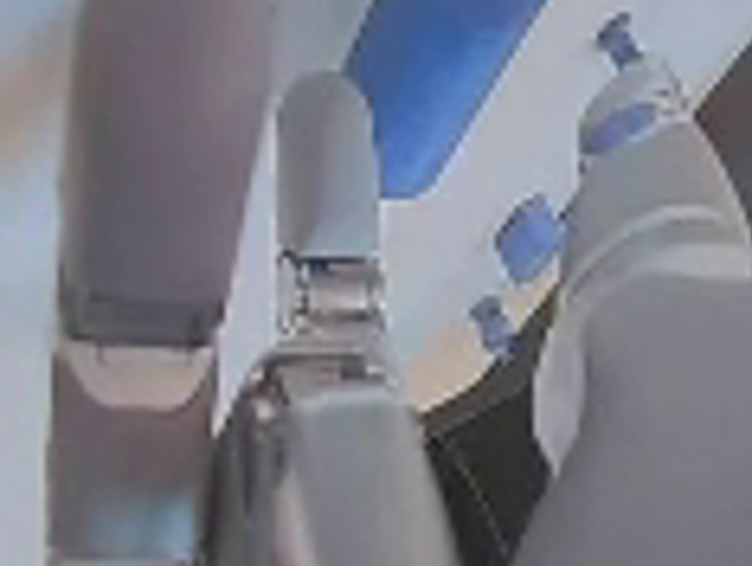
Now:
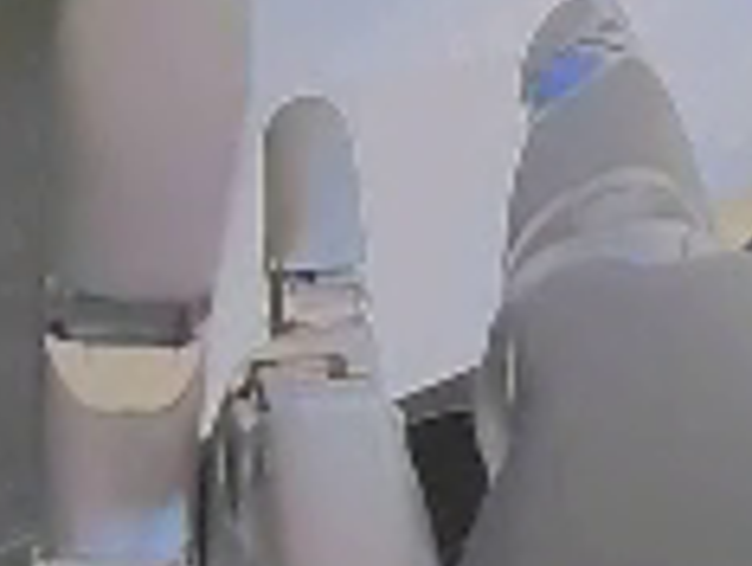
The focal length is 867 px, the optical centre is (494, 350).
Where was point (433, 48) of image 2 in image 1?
out of view
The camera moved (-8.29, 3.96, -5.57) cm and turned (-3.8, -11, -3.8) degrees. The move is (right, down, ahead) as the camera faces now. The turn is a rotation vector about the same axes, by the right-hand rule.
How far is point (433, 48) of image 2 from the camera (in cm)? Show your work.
Same point in image 1: out of view, so can't triangulate
Estimated depth ≈ 20.3 cm
